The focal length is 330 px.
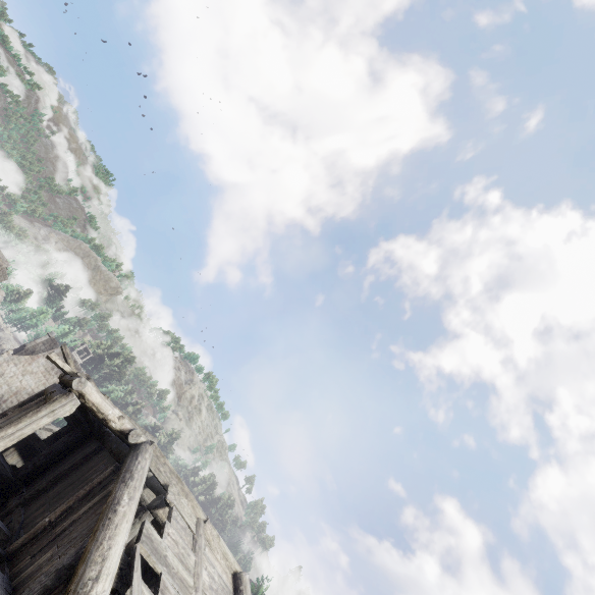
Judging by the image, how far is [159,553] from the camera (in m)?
6.60

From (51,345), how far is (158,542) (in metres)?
38.7

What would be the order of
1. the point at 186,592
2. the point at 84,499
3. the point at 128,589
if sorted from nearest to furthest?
the point at 128,589
the point at 186,592
the point at 84,499

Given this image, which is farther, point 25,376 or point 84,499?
point 25,376

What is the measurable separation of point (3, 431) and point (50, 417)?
2.60 feet

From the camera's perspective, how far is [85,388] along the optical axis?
26.0ft

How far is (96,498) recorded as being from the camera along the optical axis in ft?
23.2

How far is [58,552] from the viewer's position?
5938 millimetres

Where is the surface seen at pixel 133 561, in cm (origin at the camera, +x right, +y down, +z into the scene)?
(-268, 431, 541)

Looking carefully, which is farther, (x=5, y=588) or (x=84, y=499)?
(x=84, y=499)

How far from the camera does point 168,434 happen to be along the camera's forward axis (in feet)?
216

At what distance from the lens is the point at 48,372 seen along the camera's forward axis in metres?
31.8

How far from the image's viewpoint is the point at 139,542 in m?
6.27

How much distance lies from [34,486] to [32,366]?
2764cm

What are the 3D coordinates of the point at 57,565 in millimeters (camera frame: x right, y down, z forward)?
(-3859, 4305, 5330)

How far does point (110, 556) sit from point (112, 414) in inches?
143

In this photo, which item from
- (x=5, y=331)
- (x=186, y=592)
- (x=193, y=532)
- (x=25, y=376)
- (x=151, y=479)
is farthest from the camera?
(x=5, y=331)

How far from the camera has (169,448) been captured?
209 feet

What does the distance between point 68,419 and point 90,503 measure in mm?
7481

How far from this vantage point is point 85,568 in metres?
4.93

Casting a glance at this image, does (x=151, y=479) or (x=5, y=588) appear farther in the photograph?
(x=151, y=479)

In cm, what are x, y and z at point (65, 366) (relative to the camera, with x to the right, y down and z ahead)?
(-585, 173, 827)

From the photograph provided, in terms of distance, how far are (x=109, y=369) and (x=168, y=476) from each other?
253ft
